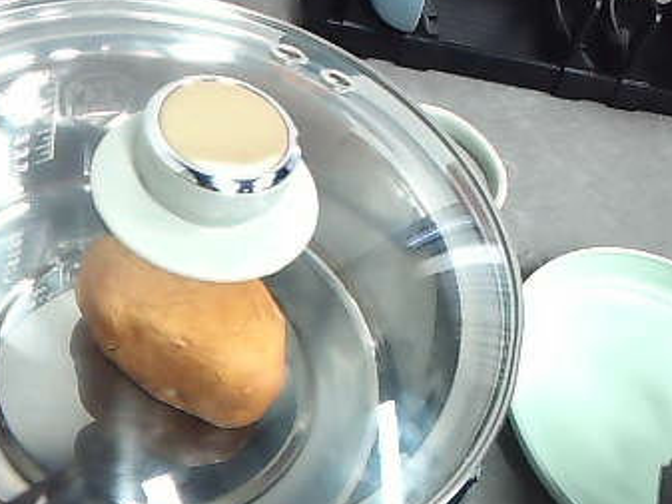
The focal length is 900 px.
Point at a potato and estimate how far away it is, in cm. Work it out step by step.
Position in the image: (202, 343)
Edge pixels: (78, 306), (286, 368)
Apparent span = √((286 - 78)² + (368 - 306)²) = 217 px
Physical span ≈ 8.5 cm
Depth = focal length × physical span / apparent span = 900 × 8.5 / 217 = 35.3 cm
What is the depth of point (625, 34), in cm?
68.7
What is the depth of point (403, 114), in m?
0.38
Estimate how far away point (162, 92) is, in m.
0.27
